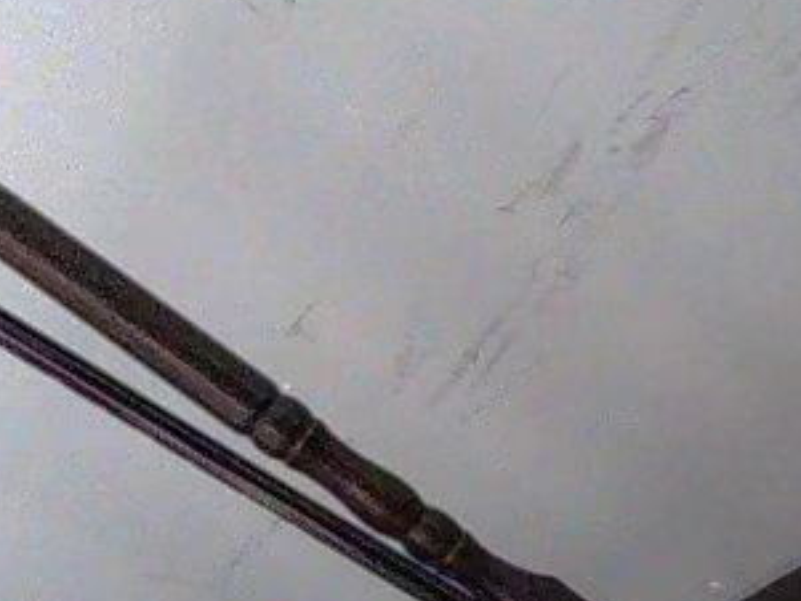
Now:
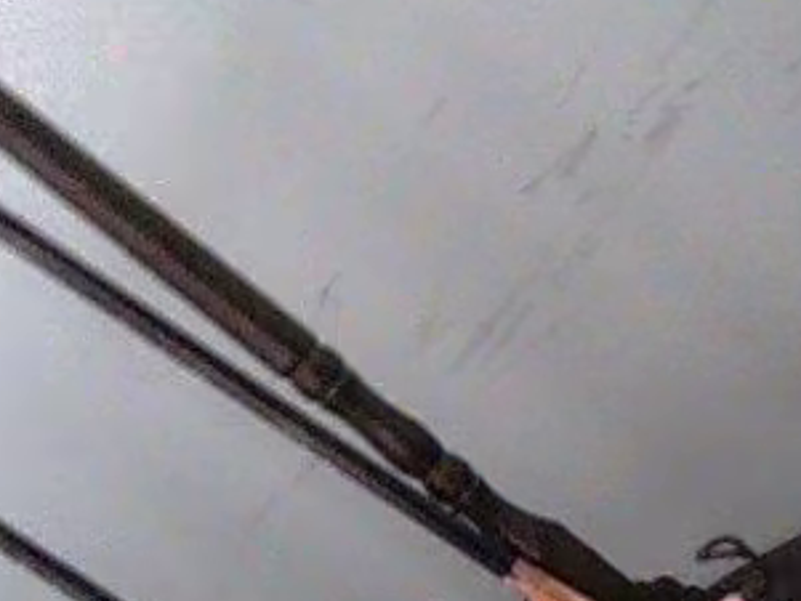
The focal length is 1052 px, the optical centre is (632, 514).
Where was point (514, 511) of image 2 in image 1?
[505, 568]
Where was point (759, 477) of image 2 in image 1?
[764, 503]
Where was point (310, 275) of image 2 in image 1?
[279, 307]
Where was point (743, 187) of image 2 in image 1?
[739, 199]
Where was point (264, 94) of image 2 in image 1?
[221, 117]
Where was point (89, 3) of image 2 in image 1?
[28, 27]
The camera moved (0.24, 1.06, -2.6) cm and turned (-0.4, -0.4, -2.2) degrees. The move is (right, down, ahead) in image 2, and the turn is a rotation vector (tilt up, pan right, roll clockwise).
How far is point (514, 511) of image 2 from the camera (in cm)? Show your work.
Match in image 1: (505, 568)
Lens distortion: small
Without the rotation = (505, 568) rotated by (0.4, 0.4, 2.2) degrees = (511, 556)
Shift in y = 556 - 511 = 45 px
Pixels from centre = 556 - 514 = 42 px
Depth = (focal length · move down - pixels from centre · move ahead) / shift = (1052 · 1.06 - 42 · (-2.6)) / 45 = (1115.12 - (-109.2)) / 45 = 1224.32 / 45 = 27.2 cm
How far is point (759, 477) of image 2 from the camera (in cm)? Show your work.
Match in image 1: (764, 503)
Lens distortion: small
Without the rotation = (764, 503) rotated by (0.4, 0.4, 2.2) degrees = (772, 501)
Shift in y = 501 - 477 = 24 px
Pixels from centre = 501 - 514 = -13 px
Depth = (focal length · move down - pixels from centre · move ahead) / shift = (1052 · 1.06 - (-13) · (-2.6)) / 24 = (1115.12 - 33.8) / 24 = 1081.32 / 24 = 45.1 cm
